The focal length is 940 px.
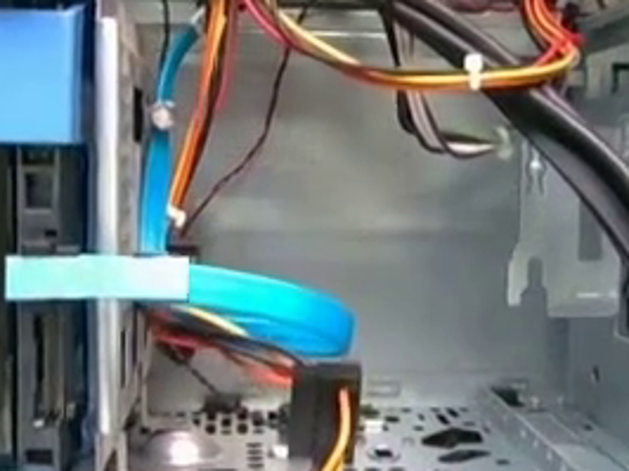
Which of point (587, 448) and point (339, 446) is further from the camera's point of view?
point (587, 448)

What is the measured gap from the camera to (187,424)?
1.074ft

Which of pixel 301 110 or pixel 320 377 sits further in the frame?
pixel 301 110

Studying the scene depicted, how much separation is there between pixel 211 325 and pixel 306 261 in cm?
11.8

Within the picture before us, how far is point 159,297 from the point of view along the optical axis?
0.596 ft

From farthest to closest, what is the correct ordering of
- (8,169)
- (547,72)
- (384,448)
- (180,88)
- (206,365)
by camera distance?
(206,365) > (180,88) > (384,448) > (547,72) > (8,169)

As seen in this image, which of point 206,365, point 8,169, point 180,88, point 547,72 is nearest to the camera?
point 8,169

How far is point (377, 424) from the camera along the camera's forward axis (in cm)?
32.5

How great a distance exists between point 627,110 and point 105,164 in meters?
0.171

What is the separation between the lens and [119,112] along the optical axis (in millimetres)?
200

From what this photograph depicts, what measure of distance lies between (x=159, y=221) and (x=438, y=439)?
0.392 feet

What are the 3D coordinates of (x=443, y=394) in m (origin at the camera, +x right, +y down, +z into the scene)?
(0.049, 0.060, 0.360)

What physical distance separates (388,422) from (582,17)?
6.14 inches

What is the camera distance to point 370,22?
0.346m

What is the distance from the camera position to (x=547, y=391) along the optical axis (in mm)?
358

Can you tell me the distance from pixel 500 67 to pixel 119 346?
0.403 feet

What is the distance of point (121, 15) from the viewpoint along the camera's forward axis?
0.218 metres

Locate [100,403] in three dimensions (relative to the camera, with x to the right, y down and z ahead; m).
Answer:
(-0.045, 0.035, 0.201)

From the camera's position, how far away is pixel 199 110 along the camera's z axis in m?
0.273

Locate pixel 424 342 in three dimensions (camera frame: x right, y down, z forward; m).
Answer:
(0.042, 0.040, 0.359)

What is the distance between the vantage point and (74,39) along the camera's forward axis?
0.189 m

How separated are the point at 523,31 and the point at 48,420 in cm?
22.7
